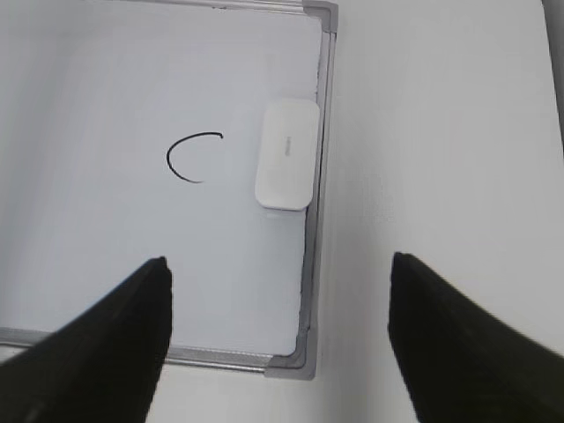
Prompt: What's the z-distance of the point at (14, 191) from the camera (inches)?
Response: 19.1 inches

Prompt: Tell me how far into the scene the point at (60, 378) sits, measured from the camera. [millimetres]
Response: 66 millimetres

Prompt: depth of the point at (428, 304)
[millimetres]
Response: 95 millimetres

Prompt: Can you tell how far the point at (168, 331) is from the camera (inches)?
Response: 4.6 inches

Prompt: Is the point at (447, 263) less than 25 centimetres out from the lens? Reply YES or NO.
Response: NO

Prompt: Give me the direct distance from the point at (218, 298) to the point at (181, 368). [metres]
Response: 0.075 metres

